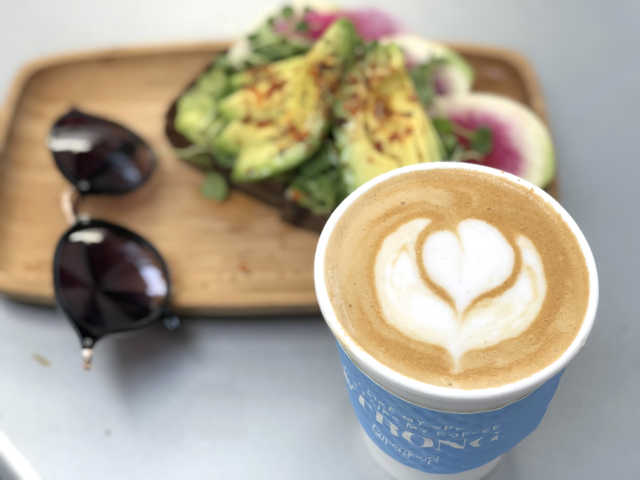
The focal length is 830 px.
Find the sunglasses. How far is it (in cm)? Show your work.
Pixel: (102, 248)
Endpoints: (90, 115), (90, 367)
Size in the image = 367 - 115 = 252 px
Real size ≈ 12.8 cm
Distance = focal length * real size / size in the image = 830 * 12.8 / 252 = 42.2 cm
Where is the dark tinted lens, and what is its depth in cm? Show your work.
Pixel: (109, 279)
Endpoints: (60, 241), (157, 317)
Size in the image = sqrt((157 - 60)^2 + (317 - 241)^2) = 123 px
Real size ≈ 6.2 cm
Distance = focal length * real size / size in the image = 830 * 6.2 / 123 = 41.8 cm
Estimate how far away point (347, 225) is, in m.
0.328
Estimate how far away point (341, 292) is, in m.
0.317
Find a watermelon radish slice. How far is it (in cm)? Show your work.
Pixel: (506, 131)
Endpoints: (436, 96), (553, 168)
Size in the image = sqrt((553 - 436)^2 + (168 - 96)^2) = 137 px
Real size ≈ 7.4 cm
Distance = focal length * real size / size in the image = 830 * 7.4 / 137 = 44.8 cm
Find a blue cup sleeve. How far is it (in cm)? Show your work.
Pixel: (441, 427)
Endpoints: (357, 416), (532, 431)
Size in the image = sqrt((532 - 357)^2 + (431 - 416)^2) = 176 px
Real size ≈ 6.9 cm
Distance = focal length * real size / size in the image = 830 * 6.9 / 176 = 32.5 cm
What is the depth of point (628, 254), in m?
0.439
